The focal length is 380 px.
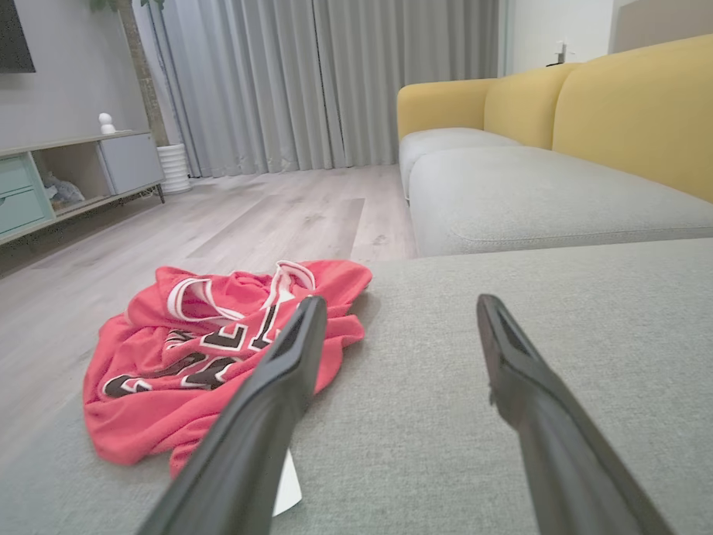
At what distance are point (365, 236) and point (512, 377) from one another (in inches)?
66.69

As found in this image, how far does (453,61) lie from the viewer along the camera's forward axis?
3.353 m

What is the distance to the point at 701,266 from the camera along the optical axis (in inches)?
13.38

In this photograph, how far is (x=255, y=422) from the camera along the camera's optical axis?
67mm

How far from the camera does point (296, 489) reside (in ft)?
0.635

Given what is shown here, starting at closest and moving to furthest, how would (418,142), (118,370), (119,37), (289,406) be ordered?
1. (289,406)
2. (118,370)
3. (418,142)
4. (119,37)

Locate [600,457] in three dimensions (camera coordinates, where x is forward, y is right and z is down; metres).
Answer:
(0.055, 0.039, 0.031)

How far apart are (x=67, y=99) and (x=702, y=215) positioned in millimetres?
3203

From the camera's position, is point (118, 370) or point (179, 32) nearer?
point (118, 370)

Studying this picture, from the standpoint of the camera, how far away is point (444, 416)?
22.5 centimetres

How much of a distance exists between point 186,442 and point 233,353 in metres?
0.067

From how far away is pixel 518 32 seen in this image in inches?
106.60

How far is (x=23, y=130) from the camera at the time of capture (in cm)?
220.8

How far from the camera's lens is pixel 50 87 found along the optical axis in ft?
7.821

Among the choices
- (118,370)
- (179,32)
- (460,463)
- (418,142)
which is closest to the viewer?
(460,463)

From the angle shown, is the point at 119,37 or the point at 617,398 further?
the point at 119,37

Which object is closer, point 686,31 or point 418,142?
point 686,31

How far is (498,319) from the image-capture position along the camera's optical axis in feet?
0.296

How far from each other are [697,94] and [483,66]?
3.003 metres

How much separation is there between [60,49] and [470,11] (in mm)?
3012

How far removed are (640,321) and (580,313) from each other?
1.76 inches

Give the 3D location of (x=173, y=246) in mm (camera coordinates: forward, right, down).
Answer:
(1930, -875, -100)

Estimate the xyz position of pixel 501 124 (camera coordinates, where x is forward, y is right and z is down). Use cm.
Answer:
(219.1, 86.6, -86.0)
